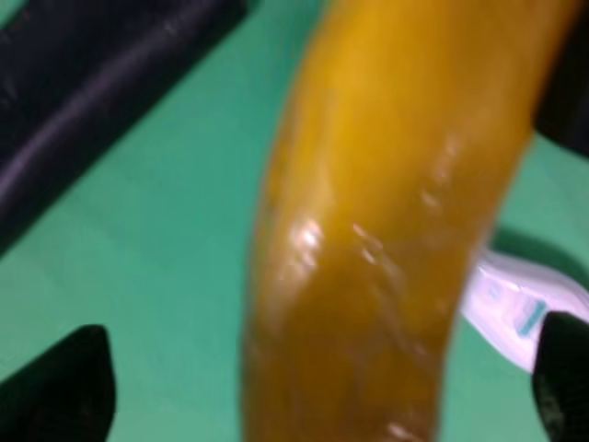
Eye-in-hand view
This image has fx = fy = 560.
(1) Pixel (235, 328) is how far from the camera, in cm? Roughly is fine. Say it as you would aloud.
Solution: twenty-nine centimetres
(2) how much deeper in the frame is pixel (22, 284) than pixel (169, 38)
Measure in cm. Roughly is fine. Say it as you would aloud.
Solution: five centimetres
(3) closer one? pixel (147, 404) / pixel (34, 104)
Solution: pixel (34, 104)
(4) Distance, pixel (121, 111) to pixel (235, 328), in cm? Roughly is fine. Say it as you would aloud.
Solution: twelve centimetres
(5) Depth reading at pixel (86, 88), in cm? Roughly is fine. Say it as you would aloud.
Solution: twenty-four centimetres
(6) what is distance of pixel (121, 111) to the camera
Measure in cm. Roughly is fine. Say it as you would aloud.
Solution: twenty-five centimetres
